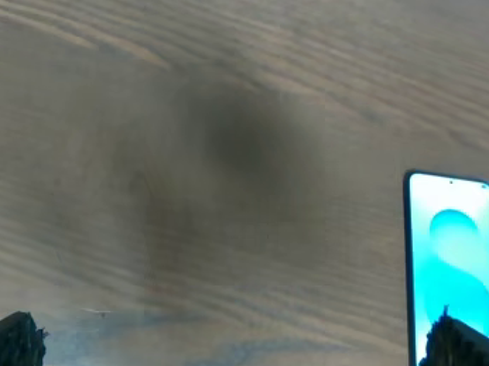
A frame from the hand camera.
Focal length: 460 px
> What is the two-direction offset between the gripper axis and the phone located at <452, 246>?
The gripper should go 16.6cm to the right and 13.1cm down.
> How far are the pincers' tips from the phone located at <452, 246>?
I estimate 30.8cm.
